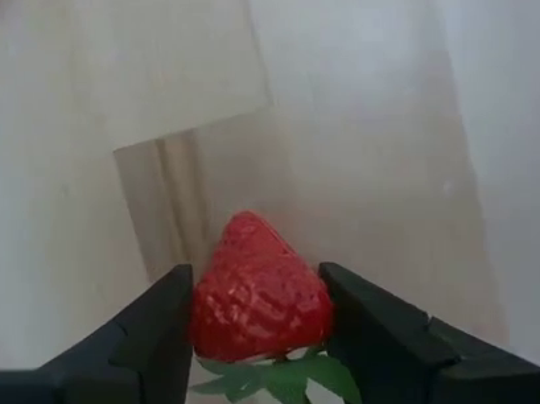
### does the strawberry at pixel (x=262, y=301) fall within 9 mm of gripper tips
No.

